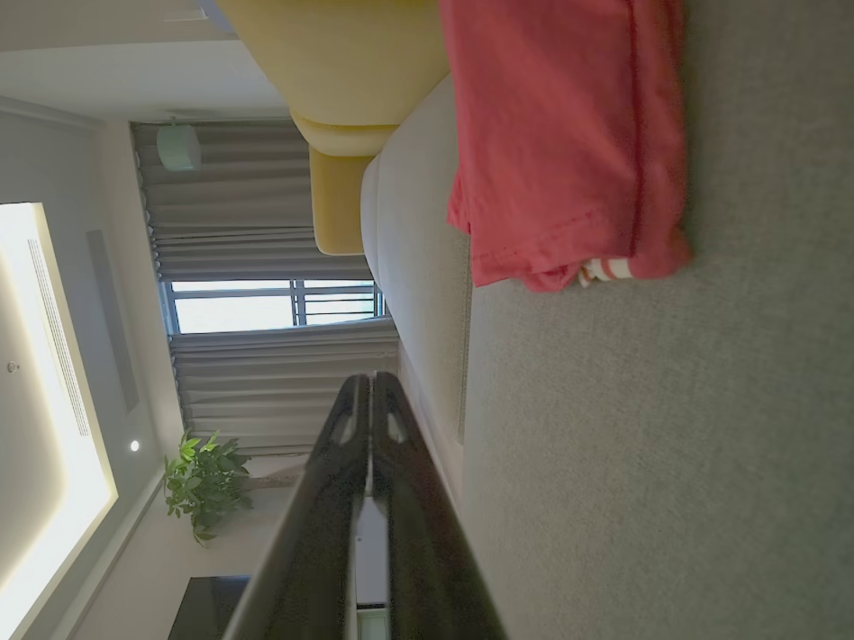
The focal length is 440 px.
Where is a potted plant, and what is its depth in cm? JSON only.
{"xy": [204, 481], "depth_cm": 341.8}
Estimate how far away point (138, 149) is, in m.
3.40
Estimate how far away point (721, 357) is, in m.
0.13
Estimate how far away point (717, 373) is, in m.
0.13
